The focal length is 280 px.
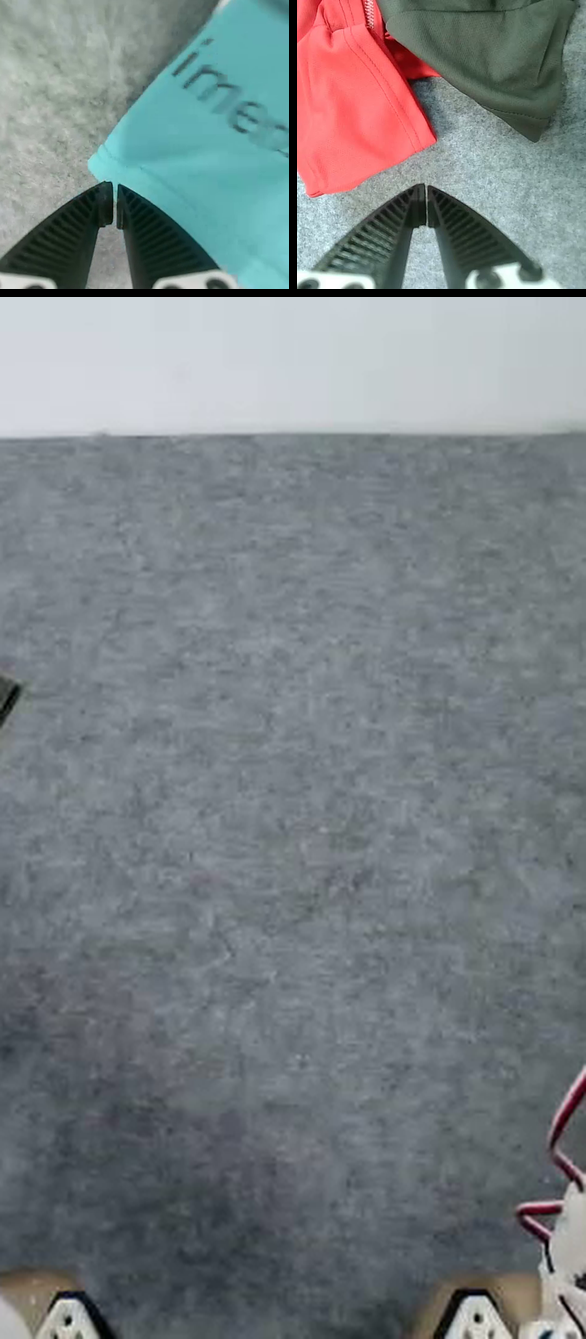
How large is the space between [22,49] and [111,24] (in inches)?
1.87

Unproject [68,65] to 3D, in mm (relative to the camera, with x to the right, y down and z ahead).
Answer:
(-39, -41, 145)

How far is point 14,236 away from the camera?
22.8 centimetres

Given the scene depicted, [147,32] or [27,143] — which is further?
[27,143]

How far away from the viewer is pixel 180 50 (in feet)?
0.449

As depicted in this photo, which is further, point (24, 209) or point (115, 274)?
point (115, 274)

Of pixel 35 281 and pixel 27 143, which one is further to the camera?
pixel 27 143

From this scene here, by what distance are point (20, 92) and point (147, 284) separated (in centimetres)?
12.5

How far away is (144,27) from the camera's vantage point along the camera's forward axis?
13.2 cm

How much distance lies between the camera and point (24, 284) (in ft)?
0.231

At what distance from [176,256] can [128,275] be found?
18.2cm

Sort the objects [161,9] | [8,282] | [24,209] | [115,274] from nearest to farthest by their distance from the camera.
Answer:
[8,282] → [161,9] → [24,209] → [115,274]

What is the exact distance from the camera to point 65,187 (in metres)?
0.195

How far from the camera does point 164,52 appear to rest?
138 millimetres

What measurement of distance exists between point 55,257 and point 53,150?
103 millimetres

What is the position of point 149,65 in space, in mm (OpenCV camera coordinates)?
(2, -40, 143)

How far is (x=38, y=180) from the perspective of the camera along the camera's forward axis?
0.193 meters

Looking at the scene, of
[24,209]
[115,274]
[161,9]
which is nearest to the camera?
[161,9]

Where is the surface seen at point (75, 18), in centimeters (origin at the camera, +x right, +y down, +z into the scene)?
(-3.2, -5.9, 13.1)

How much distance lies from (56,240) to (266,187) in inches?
3.91

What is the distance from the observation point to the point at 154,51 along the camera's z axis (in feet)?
0.453

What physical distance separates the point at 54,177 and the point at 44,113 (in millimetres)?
50

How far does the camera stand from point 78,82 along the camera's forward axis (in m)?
0.150
